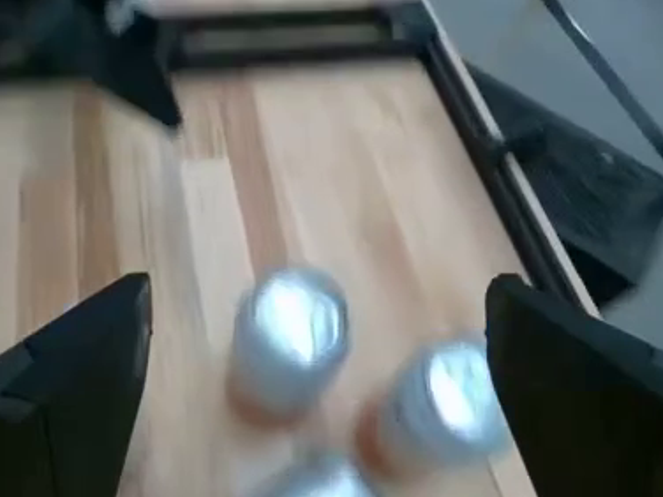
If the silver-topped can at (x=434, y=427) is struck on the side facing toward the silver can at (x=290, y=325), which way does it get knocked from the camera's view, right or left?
Right.

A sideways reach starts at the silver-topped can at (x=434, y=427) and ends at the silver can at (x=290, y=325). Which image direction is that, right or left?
Left.

